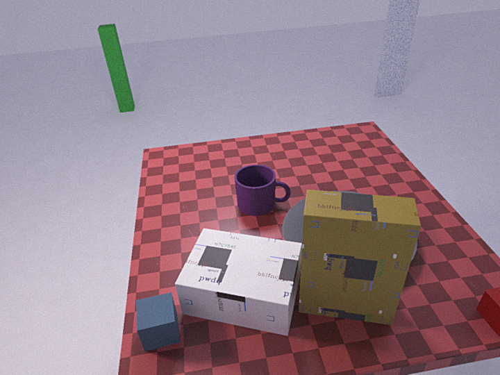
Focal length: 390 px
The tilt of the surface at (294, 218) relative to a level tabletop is 22 deg.
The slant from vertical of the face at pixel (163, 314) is 90 deg.
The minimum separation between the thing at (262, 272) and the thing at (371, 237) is 6 millimeters.
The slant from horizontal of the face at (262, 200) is 89 deg.
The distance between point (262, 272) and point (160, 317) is 163 millimeters.
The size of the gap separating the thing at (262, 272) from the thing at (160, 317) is 8 millimeters.
